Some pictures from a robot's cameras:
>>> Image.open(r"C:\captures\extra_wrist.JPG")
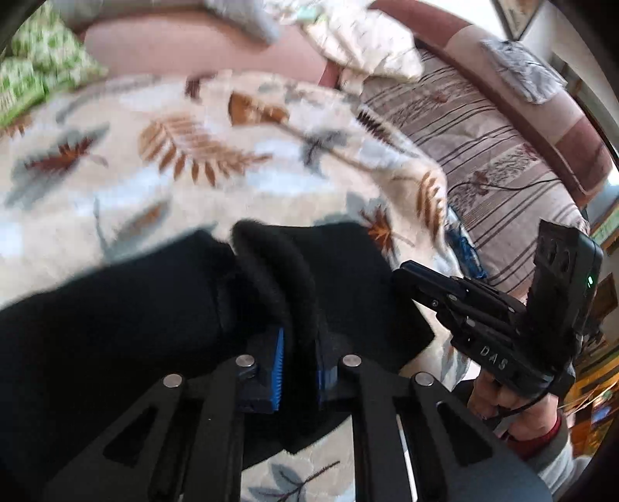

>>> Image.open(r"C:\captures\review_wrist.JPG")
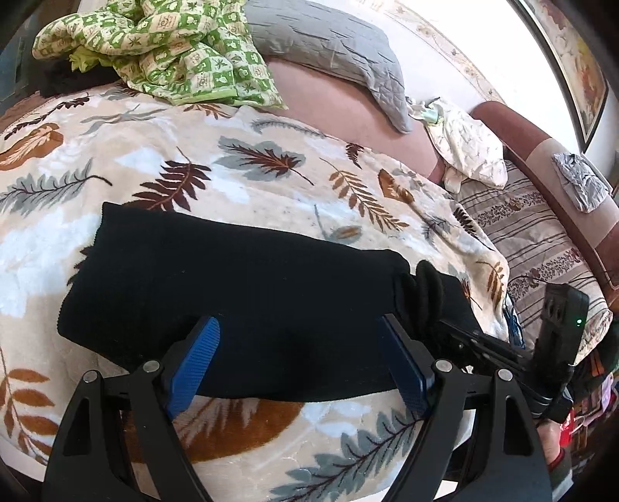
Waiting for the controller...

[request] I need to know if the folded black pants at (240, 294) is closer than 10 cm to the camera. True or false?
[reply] false
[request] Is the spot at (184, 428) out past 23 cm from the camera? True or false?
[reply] false
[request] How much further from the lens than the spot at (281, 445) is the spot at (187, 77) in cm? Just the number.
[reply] 20.9
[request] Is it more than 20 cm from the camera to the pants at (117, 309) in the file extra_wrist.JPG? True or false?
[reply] false
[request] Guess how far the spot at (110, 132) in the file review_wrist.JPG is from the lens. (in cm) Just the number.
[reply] 17.8
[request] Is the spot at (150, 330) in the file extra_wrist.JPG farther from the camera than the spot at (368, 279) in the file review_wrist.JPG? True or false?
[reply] false
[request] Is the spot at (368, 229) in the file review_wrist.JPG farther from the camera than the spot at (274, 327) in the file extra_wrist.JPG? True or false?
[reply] true
